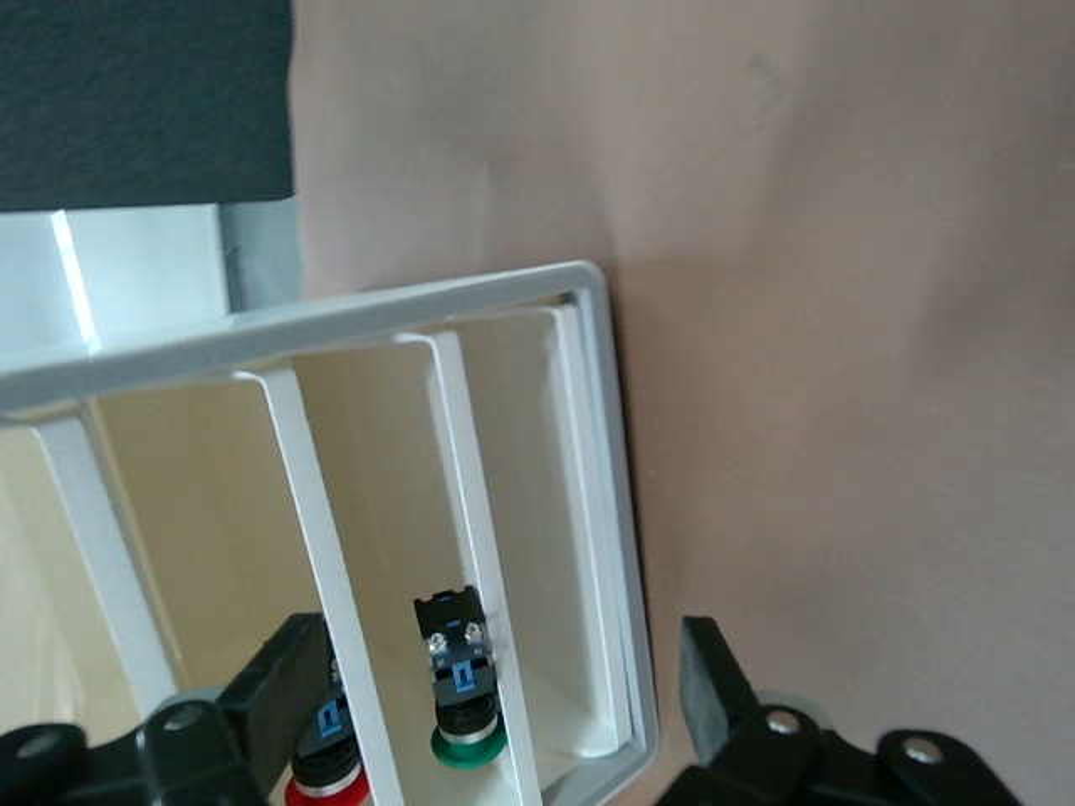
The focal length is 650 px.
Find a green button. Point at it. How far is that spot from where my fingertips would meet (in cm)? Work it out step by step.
Where the fingertips would meet: at (501, 656), depth: about 16.4 cm
Green button: at (462, 714), depth: about 30.1 cm
Forward = object depth - fingertip depth = 30.1 - 16.4 = 13.7 cm
Right of the fingertips: about -2.7 cm
Down from the fingertips: about 7.9 cm
Total distance = sqrt(forward^2 + right^2 + down^2) = sqrt(13.7^2 + (-2.7)^2 + 7.9^2) = 16.0 cm
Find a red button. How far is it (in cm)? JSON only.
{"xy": [323, 774], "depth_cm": 27.8}
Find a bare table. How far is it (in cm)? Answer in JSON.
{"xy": [839, 252], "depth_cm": 22.3}
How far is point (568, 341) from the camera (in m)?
0.310
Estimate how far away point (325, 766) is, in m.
0.278
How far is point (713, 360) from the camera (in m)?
0.278
